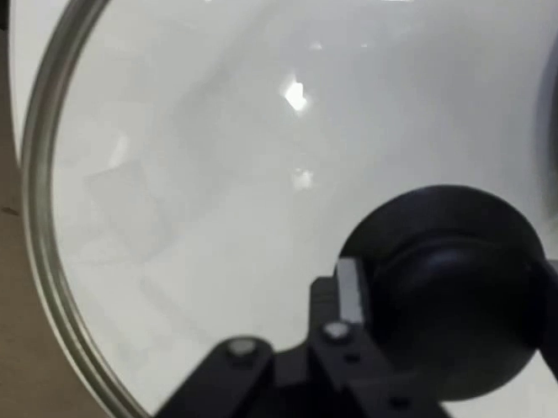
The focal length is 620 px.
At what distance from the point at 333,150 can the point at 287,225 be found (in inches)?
2.10

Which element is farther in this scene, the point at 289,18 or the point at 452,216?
the point at 289,18

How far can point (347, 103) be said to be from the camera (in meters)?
0.352

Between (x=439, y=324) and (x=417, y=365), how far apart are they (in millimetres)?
13

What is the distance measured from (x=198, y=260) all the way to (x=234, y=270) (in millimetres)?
22

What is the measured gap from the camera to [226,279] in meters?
0.380

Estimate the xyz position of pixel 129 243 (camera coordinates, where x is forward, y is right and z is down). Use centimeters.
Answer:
(37.2, -8.7, 2.1)

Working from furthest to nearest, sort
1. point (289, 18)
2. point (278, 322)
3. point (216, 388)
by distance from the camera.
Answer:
1. point (278, 322)
2. point (289, 18)
3. point (216, 388)

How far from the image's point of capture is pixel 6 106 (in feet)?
3.613

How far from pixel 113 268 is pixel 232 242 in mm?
73

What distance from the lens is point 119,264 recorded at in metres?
0.376

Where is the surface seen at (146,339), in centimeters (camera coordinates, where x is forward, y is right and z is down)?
(39.2, -8.2, 8.2)

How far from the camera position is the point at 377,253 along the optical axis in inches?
6.21

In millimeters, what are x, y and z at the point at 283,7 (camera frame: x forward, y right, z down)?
(333, 3, -107)

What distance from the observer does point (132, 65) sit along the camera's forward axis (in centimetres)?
33.9

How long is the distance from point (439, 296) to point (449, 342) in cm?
1.3

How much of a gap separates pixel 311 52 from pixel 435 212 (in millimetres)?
204

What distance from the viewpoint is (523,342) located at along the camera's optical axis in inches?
5.88

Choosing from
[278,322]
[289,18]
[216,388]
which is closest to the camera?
[216,388]

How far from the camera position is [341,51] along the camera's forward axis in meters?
0.343

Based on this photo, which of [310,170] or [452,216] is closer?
[452,216]

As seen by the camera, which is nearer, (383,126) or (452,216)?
(452,216)

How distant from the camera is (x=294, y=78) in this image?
34.6 cm
